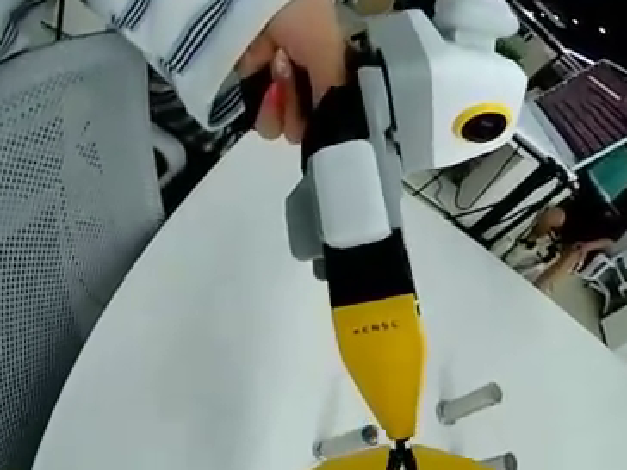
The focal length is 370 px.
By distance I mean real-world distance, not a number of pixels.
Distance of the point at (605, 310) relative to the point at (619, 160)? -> 89.8 inches
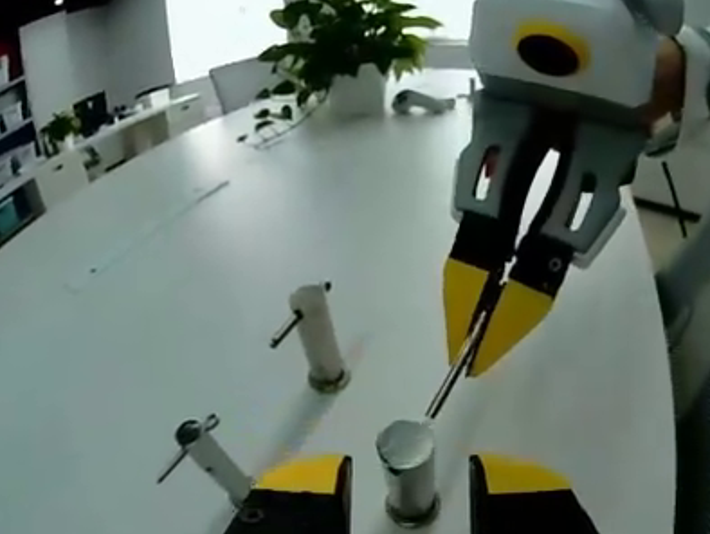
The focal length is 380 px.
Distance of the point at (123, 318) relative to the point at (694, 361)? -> 19.3 inches
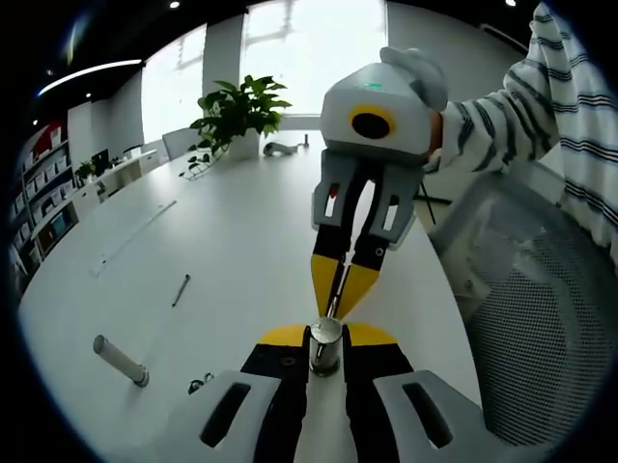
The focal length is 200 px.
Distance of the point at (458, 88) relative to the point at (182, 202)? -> 105.3 inches
